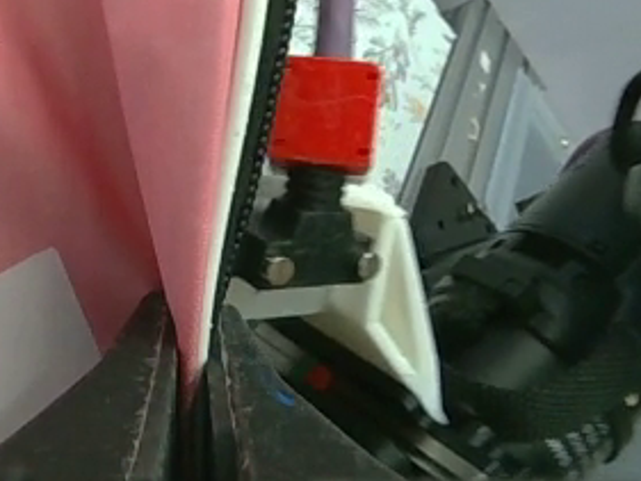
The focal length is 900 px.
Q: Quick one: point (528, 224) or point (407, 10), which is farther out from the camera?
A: point (407, 10)
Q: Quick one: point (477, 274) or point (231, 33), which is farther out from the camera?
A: point (477, 274)
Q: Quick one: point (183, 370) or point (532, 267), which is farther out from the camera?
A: point (532, 267)
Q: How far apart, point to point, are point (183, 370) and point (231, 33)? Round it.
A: approx. 4 centimeters
